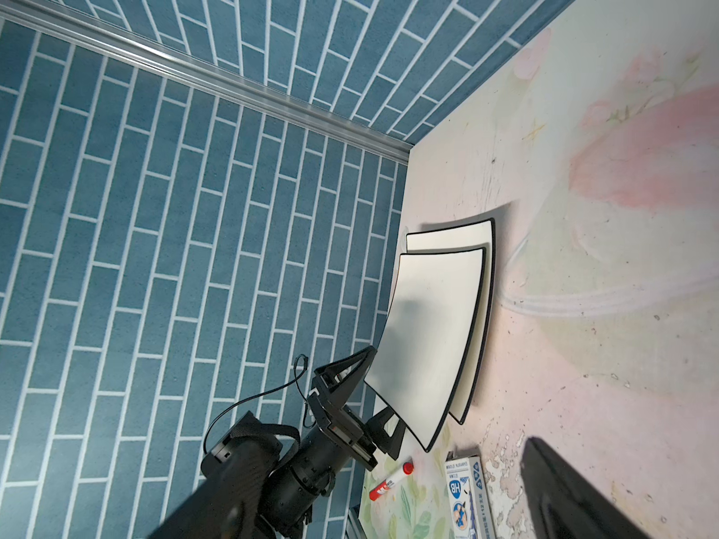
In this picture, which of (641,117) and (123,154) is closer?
(641,117)

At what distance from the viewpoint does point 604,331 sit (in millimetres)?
218

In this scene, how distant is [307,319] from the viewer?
62.5cm

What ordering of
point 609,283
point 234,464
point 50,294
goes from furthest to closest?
point 50,294 > point 609,283 > point 234,464

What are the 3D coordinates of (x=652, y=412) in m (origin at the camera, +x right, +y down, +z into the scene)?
(0.194, 0.088, 0.180)

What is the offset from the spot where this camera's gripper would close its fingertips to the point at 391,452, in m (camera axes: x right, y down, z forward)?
(0.033, 0.156, 0.269)

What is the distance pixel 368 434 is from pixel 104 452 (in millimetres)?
449

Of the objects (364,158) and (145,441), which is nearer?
(145,441)

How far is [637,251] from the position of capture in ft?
0.678

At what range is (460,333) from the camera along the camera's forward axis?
13.76 inches

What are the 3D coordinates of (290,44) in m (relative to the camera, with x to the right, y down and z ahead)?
(-0.102, -0.322, 0.491)

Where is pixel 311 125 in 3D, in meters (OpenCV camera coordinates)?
(-0.093, -0.274, 0.644)

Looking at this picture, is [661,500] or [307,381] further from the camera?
[307,381]

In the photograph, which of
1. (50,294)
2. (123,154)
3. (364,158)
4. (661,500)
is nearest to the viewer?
(661,500)

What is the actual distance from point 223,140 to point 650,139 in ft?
2.048

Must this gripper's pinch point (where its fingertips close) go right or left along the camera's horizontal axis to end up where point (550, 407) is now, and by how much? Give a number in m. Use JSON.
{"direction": "right", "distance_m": 0.160}

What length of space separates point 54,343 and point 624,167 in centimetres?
75.6

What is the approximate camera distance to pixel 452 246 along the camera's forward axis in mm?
416

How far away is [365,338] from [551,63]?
1.723ft

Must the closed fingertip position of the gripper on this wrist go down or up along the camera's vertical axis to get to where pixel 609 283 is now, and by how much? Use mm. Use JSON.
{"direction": "up", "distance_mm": 44}

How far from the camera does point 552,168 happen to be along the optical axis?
11.49 inches

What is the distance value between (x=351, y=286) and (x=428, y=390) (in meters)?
0.326

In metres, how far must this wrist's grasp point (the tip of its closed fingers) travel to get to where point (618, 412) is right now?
0.213

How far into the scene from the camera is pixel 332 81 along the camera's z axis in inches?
21.67

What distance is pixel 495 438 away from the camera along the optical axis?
29.9 cm

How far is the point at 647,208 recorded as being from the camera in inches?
8.09

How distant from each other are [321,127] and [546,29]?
0.425 m
